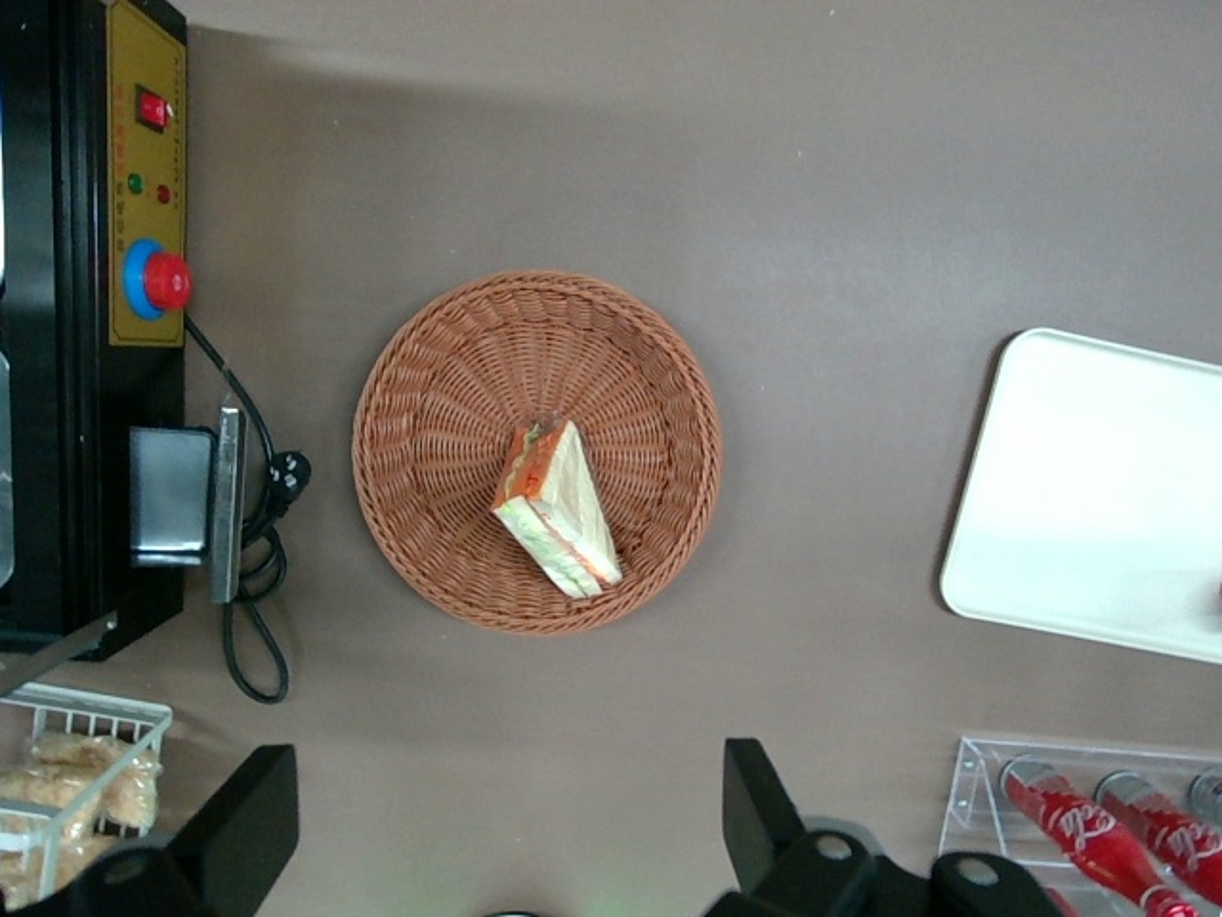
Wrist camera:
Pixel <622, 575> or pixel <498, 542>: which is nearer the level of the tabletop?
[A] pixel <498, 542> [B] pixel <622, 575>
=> [A]
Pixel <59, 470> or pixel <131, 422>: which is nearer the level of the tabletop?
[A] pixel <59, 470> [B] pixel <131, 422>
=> [B]
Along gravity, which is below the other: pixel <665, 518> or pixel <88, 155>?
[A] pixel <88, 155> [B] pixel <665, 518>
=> [B]
